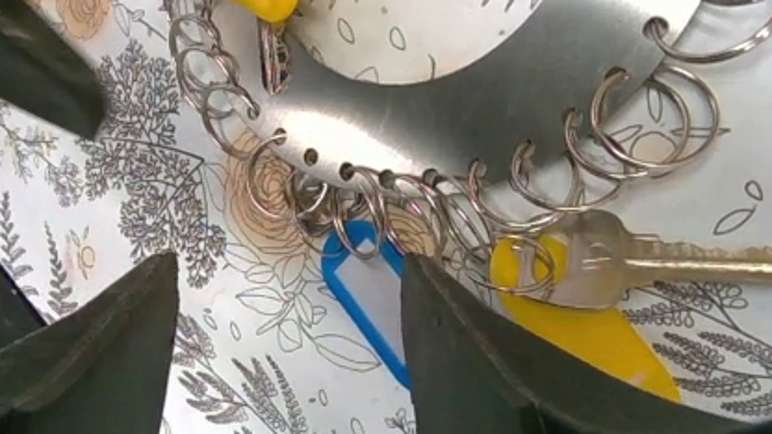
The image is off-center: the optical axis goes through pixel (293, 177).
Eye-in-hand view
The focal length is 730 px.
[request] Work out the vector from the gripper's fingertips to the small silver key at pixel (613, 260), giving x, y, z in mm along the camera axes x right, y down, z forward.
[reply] (65, -2, -3)
